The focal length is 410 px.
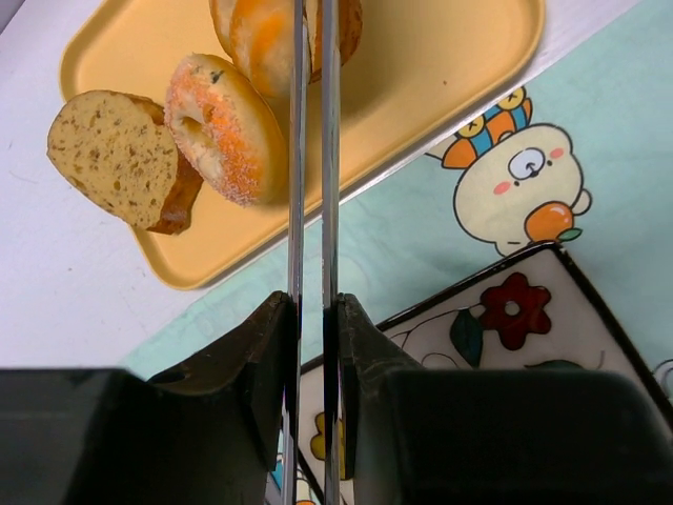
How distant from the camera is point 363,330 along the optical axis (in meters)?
0.10

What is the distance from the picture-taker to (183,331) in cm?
33.0

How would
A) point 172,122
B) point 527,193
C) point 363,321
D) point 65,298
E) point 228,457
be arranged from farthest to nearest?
point 65,298, point 172,122, point 527,193, point 363,321, point 228,457

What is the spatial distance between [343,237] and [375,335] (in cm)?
17.4

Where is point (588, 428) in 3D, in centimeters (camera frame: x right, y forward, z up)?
(2.0, 3.1, -1.3)

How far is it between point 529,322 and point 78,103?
1.106 feet

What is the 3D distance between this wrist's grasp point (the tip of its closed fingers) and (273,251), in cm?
14.8

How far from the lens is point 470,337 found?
24.1 cm

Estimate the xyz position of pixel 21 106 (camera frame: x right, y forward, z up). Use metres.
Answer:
(-0.277, 0.368, 0.135)

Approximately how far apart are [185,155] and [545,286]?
0.23 metres

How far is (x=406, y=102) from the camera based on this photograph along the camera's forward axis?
248 millimetres

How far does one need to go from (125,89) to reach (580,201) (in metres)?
0.33

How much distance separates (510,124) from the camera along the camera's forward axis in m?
0.23

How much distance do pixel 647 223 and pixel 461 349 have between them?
11.8 centimetres

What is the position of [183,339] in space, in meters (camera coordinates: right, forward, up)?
(-0.117, 0.331, -0.067)

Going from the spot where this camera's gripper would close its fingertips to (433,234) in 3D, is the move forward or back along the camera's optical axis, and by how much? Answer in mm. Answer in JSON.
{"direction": "forward", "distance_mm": 102}

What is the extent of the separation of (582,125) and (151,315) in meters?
0.33

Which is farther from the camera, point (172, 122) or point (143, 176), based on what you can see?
point (143, 176)

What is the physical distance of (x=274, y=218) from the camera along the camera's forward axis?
0.29m

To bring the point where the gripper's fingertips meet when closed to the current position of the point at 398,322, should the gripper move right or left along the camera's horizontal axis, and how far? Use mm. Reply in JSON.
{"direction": "right", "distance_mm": 47}

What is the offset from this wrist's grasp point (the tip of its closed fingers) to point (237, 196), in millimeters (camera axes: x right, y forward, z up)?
(-49, 94, 52)

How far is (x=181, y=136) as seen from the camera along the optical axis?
0.26 metres

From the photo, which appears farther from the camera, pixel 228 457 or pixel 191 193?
pixel 191 193

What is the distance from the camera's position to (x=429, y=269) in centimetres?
25.5

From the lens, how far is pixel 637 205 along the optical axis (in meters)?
0.21

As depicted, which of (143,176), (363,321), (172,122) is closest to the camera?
(363,321)

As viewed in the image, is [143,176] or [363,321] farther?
[143,176]
